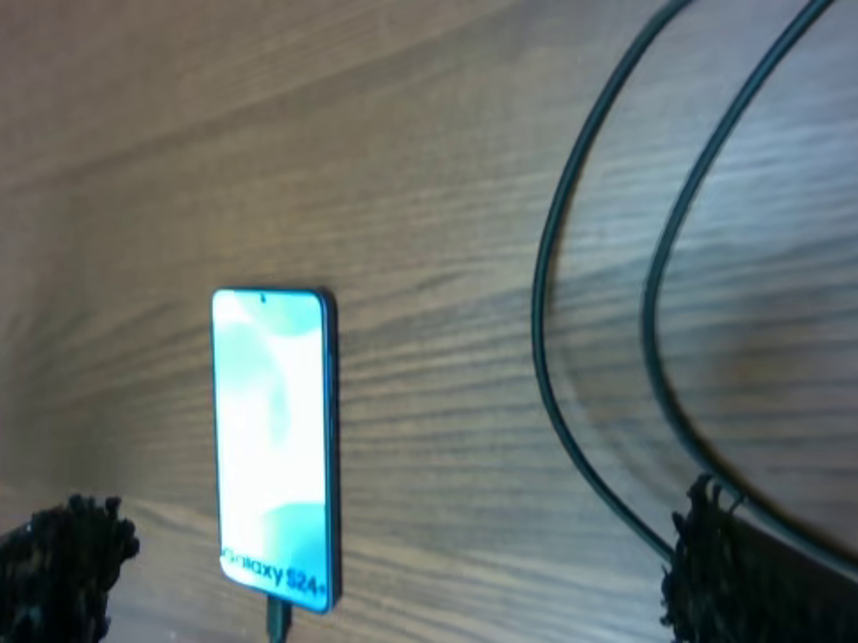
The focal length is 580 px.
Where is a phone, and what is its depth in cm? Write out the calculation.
Position in the image: (272, 324)
Edges: (273, 290), (279, 598)
Apparent span = √((279 − 273)² + (598 − 290)²) = 308 px
True span ≈ 15.7 cm
Depth = focal length × true span / apparent span = 580 × 15.7 / 308 = 29.6 cm
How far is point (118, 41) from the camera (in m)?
0.332
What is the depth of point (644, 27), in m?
0.198
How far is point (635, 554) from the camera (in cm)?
21.6
